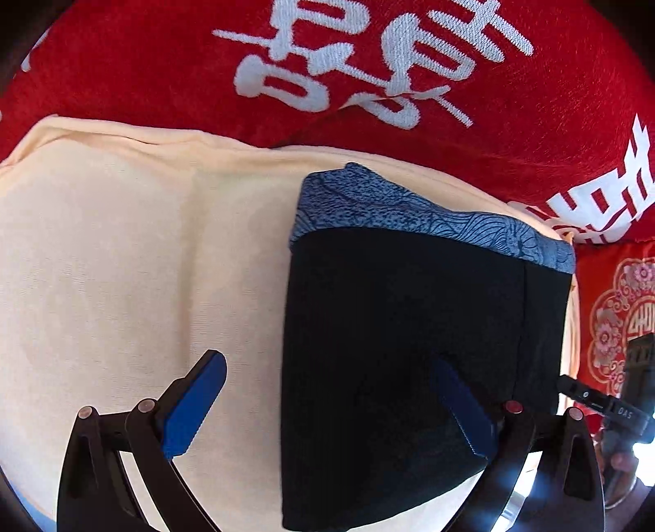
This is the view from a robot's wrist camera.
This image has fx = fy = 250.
what depth is the black pants at pixel (401,327) at
Tell me briefly. Roughly 4.7 inches from the viewpoint.
In the actual world, the spot at pixel (165,125) is how far from the spot at pixel (167,279)? Tell me briefly. My estimate is 5.4 inches.
Where in the image do you see a cream towel, and how far from the camera (in inches)? (123,266), 5.3 inches
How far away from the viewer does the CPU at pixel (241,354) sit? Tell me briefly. The camera can't see the CPU from here.
What depth would a depth sensor at the camera report for the spot at pixel (423,180)? Tell me briefly. Maybe 8.2 inches.
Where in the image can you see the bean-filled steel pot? I can't tell, because I don't see any bean-filled steel pot.
